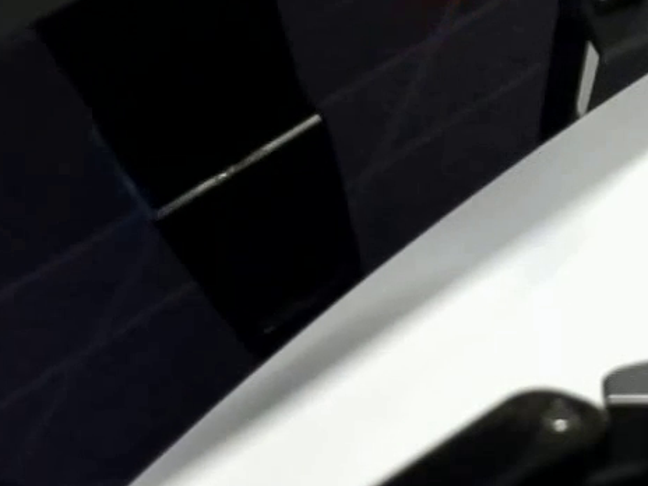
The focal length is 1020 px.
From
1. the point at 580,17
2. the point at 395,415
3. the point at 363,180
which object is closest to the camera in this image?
the point at 580,17

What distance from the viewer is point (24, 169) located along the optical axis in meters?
1.24

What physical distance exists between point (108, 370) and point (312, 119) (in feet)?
2.48

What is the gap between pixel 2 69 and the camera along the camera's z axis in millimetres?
1291

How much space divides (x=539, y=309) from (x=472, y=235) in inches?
1.19

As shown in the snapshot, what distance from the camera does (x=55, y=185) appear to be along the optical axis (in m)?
1.23

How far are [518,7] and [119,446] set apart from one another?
0.69 meters

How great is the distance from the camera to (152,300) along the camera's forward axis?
116.9 centimetres

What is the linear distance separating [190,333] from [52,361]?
141 mm

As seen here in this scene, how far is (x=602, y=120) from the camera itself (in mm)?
313

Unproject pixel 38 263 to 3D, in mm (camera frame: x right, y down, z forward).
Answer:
(-298, 21, 1200)

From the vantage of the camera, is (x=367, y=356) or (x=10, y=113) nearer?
(x=367, y=356)

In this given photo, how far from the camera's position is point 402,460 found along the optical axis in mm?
283

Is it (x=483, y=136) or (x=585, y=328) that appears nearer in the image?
(x=585, y=328)

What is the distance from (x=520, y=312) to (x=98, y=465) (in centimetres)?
88.2

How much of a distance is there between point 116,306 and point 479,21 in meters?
0.54

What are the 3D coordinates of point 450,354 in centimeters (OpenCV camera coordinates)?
(3.6, 3.2, 29.2)

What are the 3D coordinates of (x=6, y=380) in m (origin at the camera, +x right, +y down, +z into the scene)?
(-0.317, 0.142, 1.154)

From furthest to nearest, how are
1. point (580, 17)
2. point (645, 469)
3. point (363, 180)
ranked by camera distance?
1. point (363, 180)
2. point (580, 17)
3. point (645, 469)

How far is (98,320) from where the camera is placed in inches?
45.94

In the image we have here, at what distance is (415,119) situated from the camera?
4.011ft

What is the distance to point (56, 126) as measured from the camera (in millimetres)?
1260
